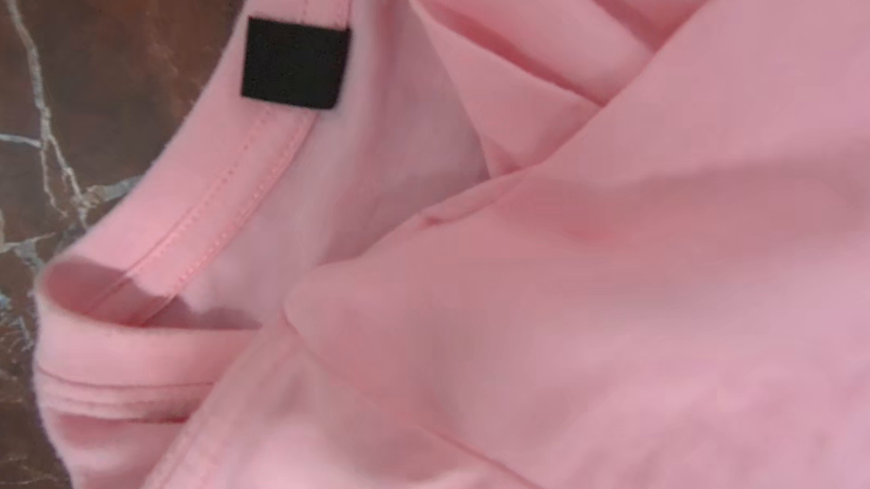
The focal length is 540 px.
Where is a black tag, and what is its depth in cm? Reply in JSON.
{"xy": [295, 64], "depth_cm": 11.4}
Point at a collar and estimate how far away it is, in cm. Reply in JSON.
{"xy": [202, 209], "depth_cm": 12.1}
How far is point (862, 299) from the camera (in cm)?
11.0
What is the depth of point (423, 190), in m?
0.121
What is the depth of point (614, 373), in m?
0.110
